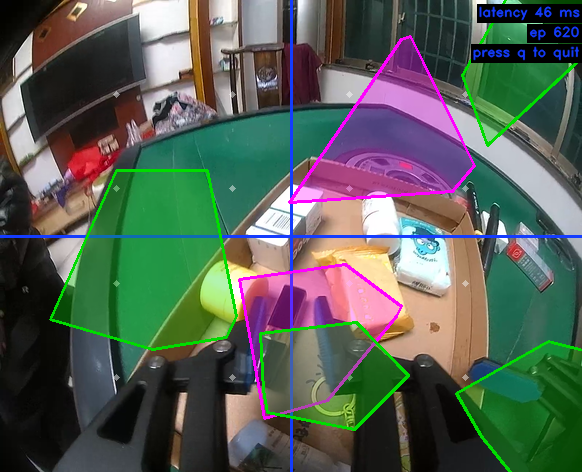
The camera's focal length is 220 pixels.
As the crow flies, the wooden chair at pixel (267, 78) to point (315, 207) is 1.172 metres.
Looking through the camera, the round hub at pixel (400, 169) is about 0.324 metres away.
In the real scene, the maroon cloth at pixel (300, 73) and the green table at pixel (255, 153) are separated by 0.958 metres, point to point.
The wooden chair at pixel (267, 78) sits 0.969 metres from the camera.
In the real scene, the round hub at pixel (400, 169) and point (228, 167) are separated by 0.278 metres, point to point.
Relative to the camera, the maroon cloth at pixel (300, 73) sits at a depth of 0.932 metres.
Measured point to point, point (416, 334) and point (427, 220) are 0.147 metres apart.
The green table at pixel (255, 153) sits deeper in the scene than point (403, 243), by 0.175 metres.
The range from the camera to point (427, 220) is 0.231 metres.
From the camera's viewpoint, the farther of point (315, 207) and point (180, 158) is point (180, 158).
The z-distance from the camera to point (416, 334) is 0.144 metres.
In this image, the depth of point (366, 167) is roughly 0.320 metres.
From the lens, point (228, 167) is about 0.319 metres away.
